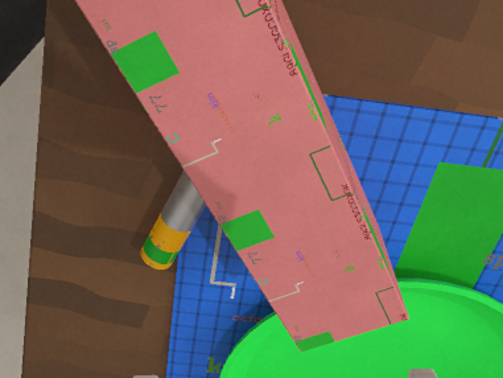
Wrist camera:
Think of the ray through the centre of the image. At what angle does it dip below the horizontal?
Approximately 56 deg
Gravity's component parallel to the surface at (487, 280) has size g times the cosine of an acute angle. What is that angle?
Approximately 90 deg
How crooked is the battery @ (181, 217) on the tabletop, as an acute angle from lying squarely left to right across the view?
Approximately 62 deg
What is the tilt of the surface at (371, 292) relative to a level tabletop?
Approximately 0 deg
